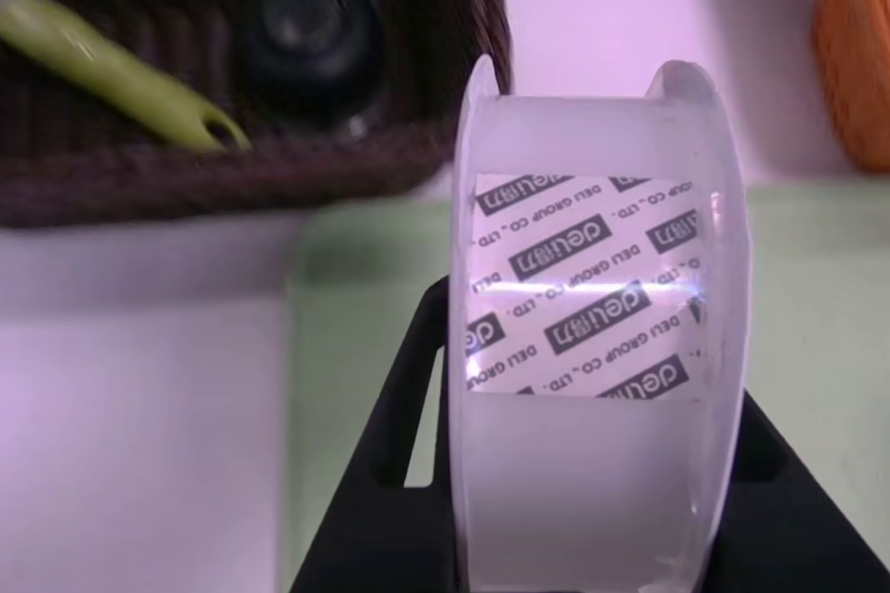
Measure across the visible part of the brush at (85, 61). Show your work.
Real span ≈ 2.8 cm
Endpoints: (72, 83), (102, 34)
Apparent span = √((102 − 72)² + (83 − 34)²) = 57 px
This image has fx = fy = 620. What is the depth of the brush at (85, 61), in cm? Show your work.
Depth = focal length × real span ÷ apparent span = 620 × 2.8 ÷ 57 = 30.5 cm
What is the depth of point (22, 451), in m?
0.283
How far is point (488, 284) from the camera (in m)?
0.080
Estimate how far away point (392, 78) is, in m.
0.347
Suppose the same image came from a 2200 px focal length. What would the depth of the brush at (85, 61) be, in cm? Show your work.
Depth = focal length × real span ÷ apparent span = 2200 × 2.8 ÷ 57 = 108.1 cm
